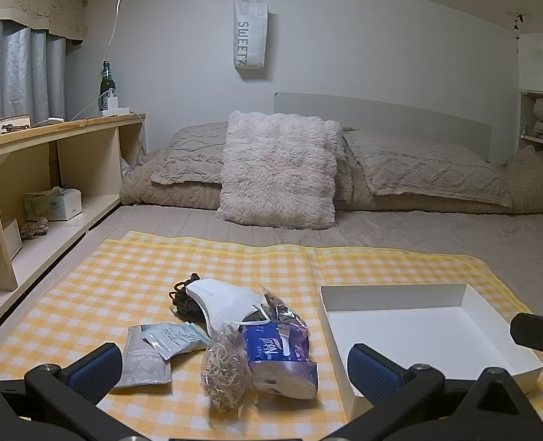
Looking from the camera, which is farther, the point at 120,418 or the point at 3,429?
the point at 120,418

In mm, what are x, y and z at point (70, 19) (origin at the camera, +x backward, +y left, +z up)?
(-1076, 799, 895)

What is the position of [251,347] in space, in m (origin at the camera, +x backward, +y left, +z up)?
(-0.383, 0.022, -0.149)

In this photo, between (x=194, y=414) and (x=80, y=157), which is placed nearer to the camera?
(x=194, y=414)

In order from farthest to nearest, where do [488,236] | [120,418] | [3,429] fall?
[488,236] > [120,418] > [3,429]

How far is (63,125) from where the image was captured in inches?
26.65

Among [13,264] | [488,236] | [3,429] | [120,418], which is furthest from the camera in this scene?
[488,236]

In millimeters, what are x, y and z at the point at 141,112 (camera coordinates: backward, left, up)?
(-1375, 553, 488)

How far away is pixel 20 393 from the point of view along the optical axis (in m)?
0.068

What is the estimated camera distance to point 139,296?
57.7 cm

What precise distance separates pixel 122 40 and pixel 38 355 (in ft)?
4.490

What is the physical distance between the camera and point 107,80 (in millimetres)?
1253

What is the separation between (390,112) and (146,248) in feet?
4.055

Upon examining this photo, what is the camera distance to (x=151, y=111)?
138.0cm

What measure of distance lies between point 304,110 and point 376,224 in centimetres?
64.4

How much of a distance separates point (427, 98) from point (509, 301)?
3.764 ft

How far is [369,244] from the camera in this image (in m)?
0.899

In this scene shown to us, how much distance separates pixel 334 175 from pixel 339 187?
0.119m

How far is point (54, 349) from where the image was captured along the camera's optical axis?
39.1 cm

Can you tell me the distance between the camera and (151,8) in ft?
4.020

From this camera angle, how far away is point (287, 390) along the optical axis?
35.6 centimetres

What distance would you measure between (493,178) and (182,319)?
1.358 metres

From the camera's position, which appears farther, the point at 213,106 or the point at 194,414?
the point at 213,106
